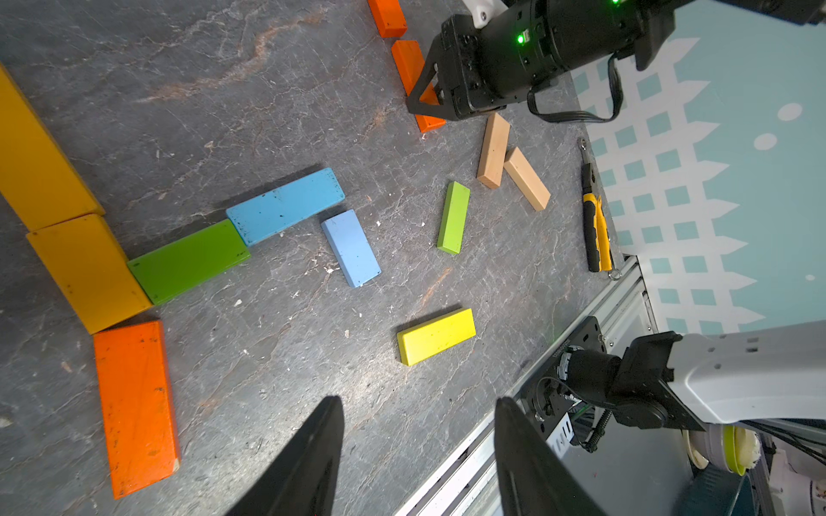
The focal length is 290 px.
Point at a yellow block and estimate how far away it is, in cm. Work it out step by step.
Pixel: (423, 341)
Endpoints: (430, 320), (442, 351)
Apparent size = sqrt((442 - 430)^2 + (351 - 320)^2) = 33 px
True size ≈ 3.2 cm
Distance from the camera = focal length * true size / apparent size = 290 * 3.2 / 33 = 28.1 cm
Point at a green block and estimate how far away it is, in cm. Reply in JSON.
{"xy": [190, 260], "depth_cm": 19.1}
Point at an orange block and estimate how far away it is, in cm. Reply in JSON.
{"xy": [133, 375], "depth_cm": 17.0}
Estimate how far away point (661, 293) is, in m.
0.57
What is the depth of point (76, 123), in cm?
17.9
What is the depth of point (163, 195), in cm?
19.8
